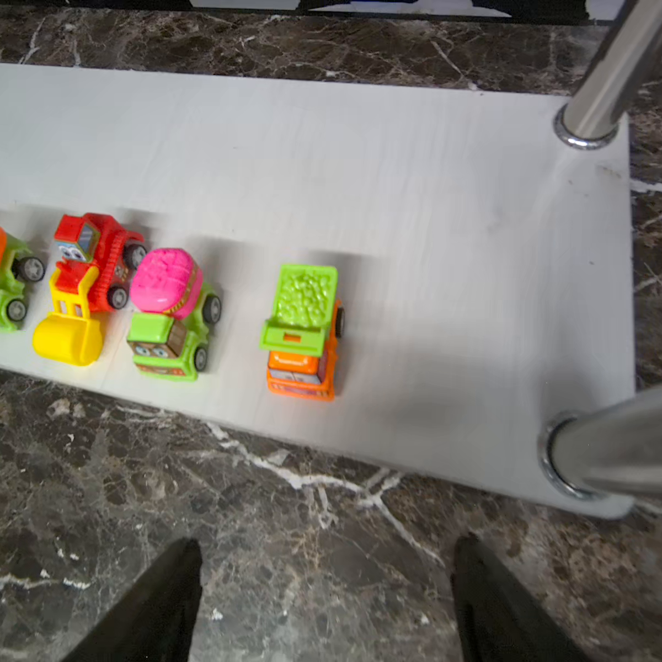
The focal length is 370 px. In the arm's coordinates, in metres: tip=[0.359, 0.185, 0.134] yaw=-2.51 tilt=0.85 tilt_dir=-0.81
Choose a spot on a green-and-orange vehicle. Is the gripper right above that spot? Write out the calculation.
Green-and-orange vehicle: pixel (305, 325)
Spot straight below the gripper: (353, 523)
Offset right in the picture ≈ -0.012 m
Offset up in the picture ≈ 0.072 m
Picture right, in the arm's axes = (cos(yaw), sin(yaw)) = (cos(-2.51), sin(-2.51)) = (-0.807, -0.590)
Picture up, in the arm's axes = (-sin(yaw), cos(yaw)) = (0.590, -0.807)
Move = offset right * picture right + offset up * picture up = -0.012 * (-0.807, -0.590) + 0.072 * (0.590, -0.807) = (0.052, -0.051) m
Goal = tip + move = (0.359, 0.185) + (0.052, -0.051) = (0.411, 0.134) m
Distance to move = sqrt(0.052^2 + (-0.051)^2) = 0.073 m
Lined up (within 0.02 m)? 0.073 >= 0.02, so no
